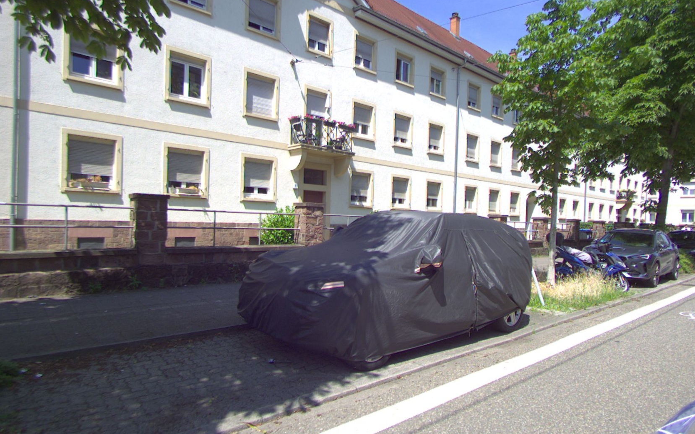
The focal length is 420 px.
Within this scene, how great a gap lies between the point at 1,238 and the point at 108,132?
12.7ft

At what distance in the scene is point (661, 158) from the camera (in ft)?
52.4

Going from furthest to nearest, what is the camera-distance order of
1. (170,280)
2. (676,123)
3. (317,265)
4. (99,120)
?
(676,123) → (99,120) → (170,280) → (317,265)

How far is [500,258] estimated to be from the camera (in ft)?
19.2

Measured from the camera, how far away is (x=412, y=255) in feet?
15.4

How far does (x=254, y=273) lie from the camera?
4.65 m

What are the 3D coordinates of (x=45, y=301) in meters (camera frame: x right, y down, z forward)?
(-4.38, 1.18, 5.91)

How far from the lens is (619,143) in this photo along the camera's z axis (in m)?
16.3

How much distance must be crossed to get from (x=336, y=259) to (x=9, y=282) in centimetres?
512

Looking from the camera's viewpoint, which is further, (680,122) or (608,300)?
(680,122)

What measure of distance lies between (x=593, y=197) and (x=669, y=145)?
80.2ft

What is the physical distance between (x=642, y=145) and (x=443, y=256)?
13.6 meters

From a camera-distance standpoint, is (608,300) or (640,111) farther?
(640,111)

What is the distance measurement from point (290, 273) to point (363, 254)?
840 mm

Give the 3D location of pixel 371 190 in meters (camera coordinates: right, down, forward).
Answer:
(1.11, -1.18, 19.51)

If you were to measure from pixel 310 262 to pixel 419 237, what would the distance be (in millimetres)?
1316

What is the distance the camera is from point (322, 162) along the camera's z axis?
17.6 metres

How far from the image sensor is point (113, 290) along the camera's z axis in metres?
6.86

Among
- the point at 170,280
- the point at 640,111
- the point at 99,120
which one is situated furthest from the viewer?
the point at 640,111

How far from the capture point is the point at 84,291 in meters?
6.61

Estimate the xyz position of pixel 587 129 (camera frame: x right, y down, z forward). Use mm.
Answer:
(5387, -1896, 9542)

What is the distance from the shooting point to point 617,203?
42523 mm

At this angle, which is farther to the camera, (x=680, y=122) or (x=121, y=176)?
(x=680, y=122)
